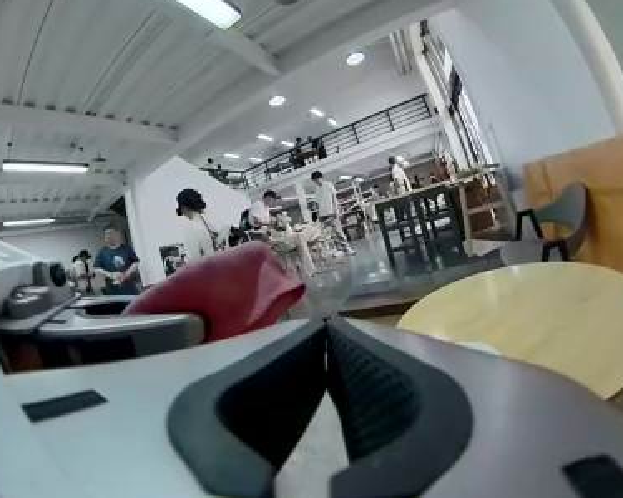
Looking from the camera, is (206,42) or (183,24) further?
(206,42)

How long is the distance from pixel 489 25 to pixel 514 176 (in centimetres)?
152.4

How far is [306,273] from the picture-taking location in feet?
12.733

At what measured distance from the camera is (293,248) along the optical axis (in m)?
3.822

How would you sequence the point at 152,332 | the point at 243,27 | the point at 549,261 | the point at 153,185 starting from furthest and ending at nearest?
the point at 153,185 > the point at 243,27 > the point at 549,261 > the point at 152,332

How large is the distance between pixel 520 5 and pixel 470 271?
2.077 meters

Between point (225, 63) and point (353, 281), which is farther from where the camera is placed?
point (353, 281)

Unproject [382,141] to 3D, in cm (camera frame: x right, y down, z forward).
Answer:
(146.8, -215.2, 460.9)

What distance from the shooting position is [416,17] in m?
1.636

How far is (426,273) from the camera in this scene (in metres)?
2.447

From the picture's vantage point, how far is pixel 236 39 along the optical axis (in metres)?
1.691

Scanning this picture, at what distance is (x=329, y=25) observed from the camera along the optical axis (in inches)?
74.91

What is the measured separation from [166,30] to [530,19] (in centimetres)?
270.8

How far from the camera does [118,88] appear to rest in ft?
6.296

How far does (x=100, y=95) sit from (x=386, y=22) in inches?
122.90

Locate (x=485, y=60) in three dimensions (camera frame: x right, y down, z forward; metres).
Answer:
(1.627, -1.654, 1.547)

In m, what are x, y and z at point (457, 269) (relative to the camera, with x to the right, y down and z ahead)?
(1.374, 0.243, 2.182)

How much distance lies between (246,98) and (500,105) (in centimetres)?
278.2

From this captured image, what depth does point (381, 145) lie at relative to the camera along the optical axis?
4631mm

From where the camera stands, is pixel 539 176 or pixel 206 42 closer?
pixel 539 176

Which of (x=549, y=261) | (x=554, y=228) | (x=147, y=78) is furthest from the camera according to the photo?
(x=147, y=78)

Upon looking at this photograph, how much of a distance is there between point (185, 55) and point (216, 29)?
21.92 inches

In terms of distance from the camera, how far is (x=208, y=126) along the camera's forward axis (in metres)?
2.982
